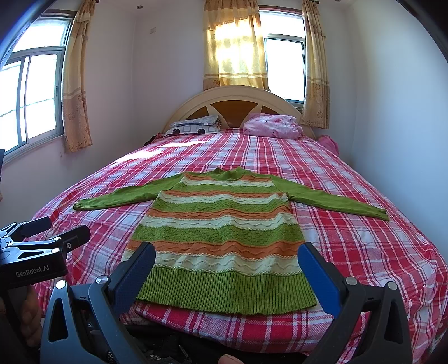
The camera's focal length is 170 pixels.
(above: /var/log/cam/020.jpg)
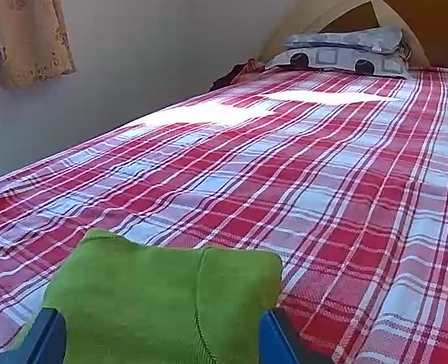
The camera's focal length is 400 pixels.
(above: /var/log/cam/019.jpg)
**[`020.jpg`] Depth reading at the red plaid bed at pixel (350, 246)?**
approximately 29.8 cm

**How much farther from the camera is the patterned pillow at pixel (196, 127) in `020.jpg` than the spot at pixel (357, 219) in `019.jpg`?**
121.9 cm

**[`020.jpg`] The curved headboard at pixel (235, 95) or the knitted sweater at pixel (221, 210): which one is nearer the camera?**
the knitted sweater

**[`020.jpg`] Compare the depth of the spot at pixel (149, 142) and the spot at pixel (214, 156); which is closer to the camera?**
the spot at pixel (214, 156)

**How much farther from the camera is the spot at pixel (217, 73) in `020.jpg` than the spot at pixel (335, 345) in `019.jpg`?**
138.2 cm

